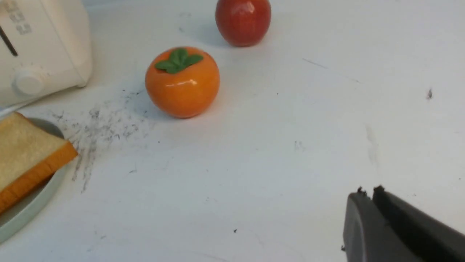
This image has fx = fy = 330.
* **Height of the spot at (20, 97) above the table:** 2.4 cm
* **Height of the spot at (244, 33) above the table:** 2.8 cm
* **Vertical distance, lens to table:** 21.6 cm
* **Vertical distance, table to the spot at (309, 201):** 0.0 cm
